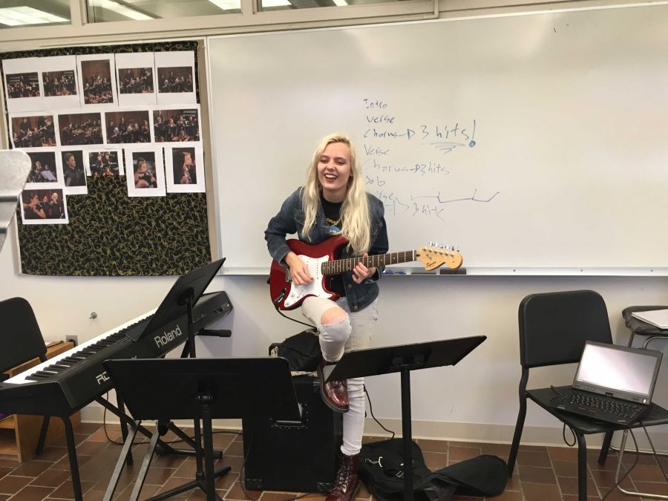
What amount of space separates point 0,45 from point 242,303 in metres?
2.07

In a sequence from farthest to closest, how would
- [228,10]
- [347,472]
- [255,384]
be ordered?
[228,10]
[347,472]
[255,384]

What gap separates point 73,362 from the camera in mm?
1965

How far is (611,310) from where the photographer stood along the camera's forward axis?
2.57 metres

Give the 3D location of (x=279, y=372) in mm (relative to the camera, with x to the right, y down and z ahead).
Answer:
(-155, 346, 1409)

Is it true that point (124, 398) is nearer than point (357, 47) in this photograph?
Yes

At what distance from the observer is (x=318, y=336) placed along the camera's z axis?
2.40 m

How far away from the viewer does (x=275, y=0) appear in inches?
105

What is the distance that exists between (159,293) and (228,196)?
74cm

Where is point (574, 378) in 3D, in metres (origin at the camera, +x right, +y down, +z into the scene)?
(1.10, 0.58, 2.27)

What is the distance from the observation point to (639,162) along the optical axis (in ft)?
7.93

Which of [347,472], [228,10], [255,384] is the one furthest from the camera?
[228,10]

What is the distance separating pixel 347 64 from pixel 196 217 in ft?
3.85

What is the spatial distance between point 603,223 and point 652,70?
2.46 feet

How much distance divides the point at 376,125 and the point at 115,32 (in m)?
1.57

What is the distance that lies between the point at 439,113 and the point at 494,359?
4.42 feet

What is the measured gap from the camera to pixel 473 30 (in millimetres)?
2432

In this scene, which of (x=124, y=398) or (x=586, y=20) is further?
(x=586, y=20)

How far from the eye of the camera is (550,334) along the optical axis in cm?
234

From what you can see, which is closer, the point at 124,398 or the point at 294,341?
the point at 124,398

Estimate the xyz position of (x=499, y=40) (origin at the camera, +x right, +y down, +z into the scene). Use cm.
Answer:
(81, -103, 242)

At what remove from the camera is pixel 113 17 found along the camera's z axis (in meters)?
2.84

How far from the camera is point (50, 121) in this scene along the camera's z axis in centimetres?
286
